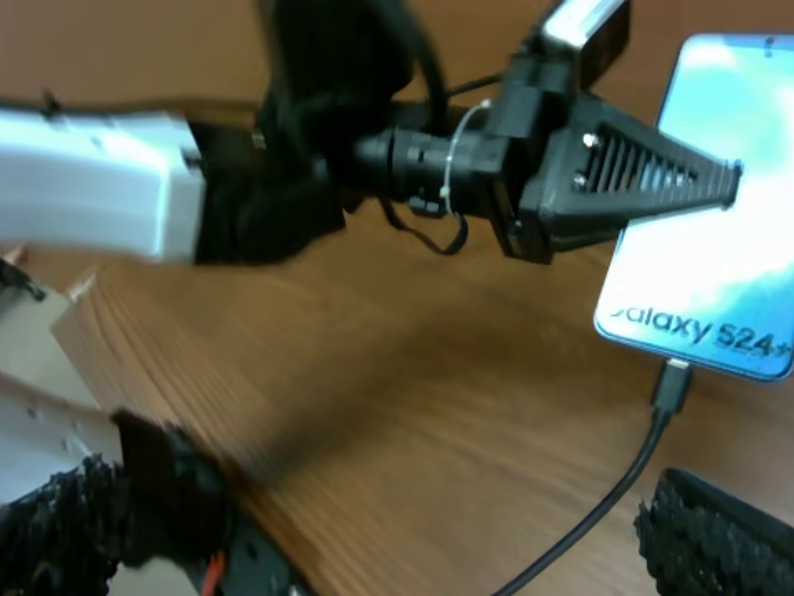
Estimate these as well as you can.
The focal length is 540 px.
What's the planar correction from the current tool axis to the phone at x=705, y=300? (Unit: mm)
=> 126 mm to the right; 21 mm down
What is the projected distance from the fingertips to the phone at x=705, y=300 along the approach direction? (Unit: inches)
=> 5.0 in
